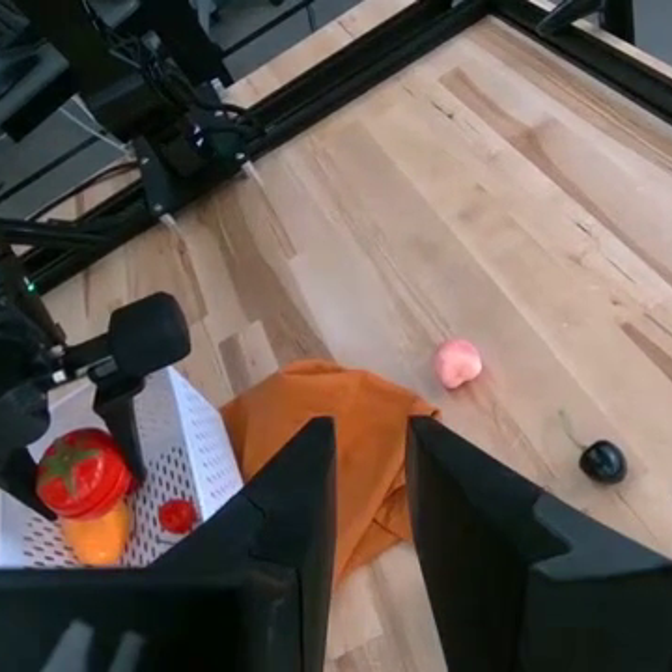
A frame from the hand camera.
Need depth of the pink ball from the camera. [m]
0.409 meters

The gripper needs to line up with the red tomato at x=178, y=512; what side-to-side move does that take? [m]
Left 0.110 meters

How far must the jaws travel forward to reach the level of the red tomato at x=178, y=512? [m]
0.255 meters

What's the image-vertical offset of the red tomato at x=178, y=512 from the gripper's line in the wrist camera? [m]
Down 0.208 meters

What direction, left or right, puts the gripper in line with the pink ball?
Right

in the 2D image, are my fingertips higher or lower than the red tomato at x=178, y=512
Higher

